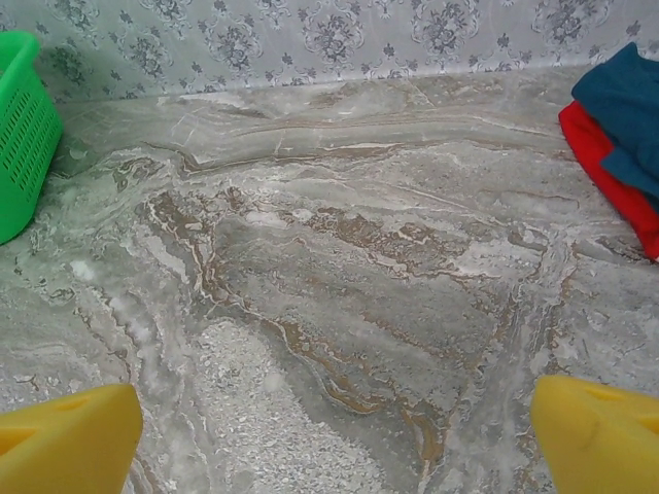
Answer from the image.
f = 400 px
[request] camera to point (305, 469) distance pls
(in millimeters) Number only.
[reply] 210
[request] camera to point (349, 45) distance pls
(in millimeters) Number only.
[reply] 433
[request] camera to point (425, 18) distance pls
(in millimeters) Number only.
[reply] 399
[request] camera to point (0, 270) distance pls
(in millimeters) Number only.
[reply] 343
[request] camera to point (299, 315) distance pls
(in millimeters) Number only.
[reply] 268
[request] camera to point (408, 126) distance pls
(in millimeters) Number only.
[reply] 371
